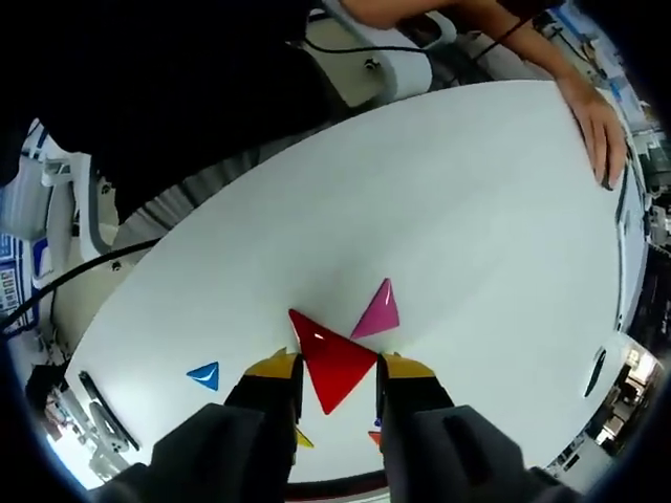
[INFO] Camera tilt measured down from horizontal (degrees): 86°
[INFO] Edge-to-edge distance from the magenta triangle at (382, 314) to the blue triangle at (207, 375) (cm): 9.5 centimetres
